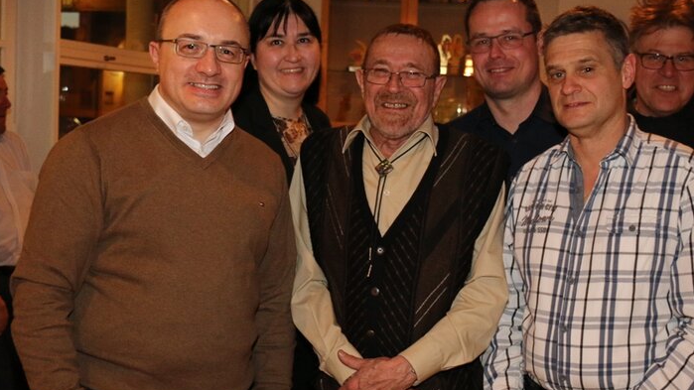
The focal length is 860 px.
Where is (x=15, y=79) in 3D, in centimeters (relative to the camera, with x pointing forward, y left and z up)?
(418, 156, 54)

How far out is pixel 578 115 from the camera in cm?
189

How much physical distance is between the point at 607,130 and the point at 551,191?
7.4 inches

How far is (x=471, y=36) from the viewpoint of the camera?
265cm

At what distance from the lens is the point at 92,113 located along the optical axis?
4720 millimetres

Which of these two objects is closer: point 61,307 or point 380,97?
point 61,307

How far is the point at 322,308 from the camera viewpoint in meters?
2.16

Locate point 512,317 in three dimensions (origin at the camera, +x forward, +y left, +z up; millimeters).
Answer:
(2074, -406, -299)

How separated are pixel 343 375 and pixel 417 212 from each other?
1.44 ft

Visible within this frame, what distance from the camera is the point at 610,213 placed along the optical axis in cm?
183

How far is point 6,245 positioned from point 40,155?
733 mm

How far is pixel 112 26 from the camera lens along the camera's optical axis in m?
4.81

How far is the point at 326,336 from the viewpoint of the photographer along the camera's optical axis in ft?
6.95

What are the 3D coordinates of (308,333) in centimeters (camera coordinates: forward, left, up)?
(215, 10, -35)

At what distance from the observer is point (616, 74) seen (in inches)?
75.2

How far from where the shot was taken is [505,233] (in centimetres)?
212

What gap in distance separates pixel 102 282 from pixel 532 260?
955 mm

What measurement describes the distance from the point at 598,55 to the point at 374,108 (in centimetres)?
60

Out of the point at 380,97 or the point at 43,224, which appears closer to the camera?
the point at 43,224

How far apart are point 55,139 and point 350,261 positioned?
2549mm
